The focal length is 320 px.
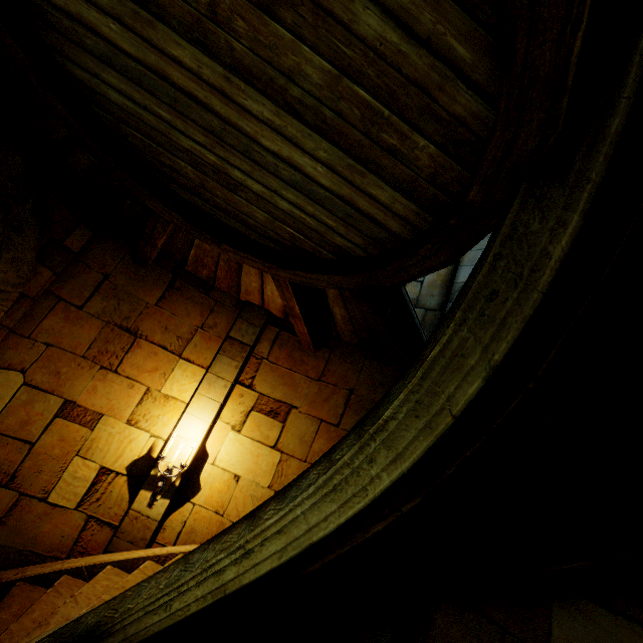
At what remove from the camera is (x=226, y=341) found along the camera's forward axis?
580cm

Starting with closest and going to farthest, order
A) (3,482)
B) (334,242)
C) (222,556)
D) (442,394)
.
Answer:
(442,394) < (222,556) < (334,242) < (3,482)

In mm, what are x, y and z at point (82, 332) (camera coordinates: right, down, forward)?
(-3725, 165, 5020)

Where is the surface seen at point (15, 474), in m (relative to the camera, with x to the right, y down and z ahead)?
(-4.22, 2.11, 4.44)

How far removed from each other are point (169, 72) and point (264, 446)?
4913 mm

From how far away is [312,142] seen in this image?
217 cm

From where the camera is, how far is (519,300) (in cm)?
158

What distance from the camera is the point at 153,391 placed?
5363 mm

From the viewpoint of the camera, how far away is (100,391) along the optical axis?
506cm

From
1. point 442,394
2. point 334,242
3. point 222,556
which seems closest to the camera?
point 442,394

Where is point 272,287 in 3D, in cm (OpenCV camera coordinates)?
(-78, -54, 517)

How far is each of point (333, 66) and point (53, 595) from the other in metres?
5.88

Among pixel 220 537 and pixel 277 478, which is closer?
pixel 220 537

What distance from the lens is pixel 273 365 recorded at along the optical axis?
19.3 ft

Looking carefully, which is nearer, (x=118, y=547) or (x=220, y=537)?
(x=220, y=537)

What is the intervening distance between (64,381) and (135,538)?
2.52 metres

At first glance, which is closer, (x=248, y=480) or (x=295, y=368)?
(x=248, y=480)

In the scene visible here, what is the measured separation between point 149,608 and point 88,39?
4059 millimetres

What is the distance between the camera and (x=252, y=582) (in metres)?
2.51

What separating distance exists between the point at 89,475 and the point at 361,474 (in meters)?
4.78

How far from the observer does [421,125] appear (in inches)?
70.7

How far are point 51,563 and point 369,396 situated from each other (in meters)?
4.96

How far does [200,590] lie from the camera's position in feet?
7.98
